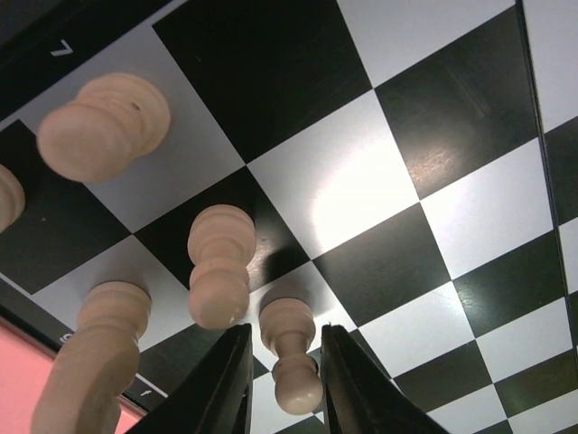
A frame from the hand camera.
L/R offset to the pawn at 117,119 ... Left by 25 millimeters.
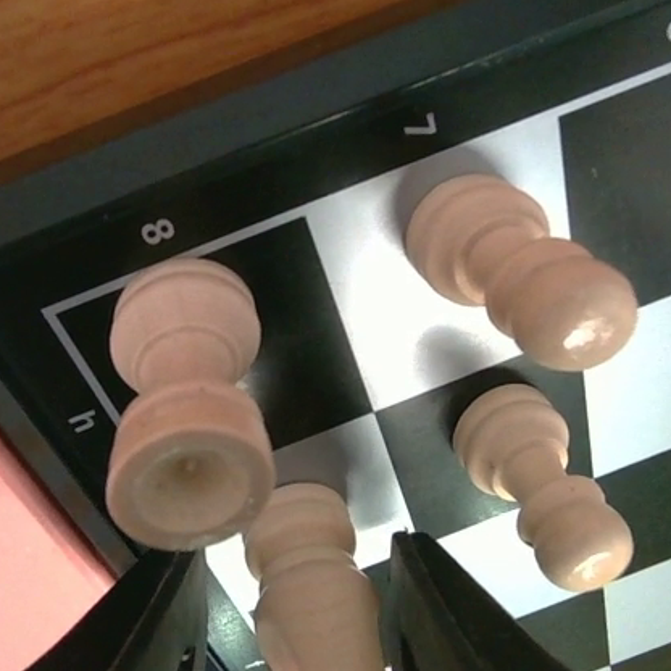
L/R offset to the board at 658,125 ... Right by 43 millimeters.
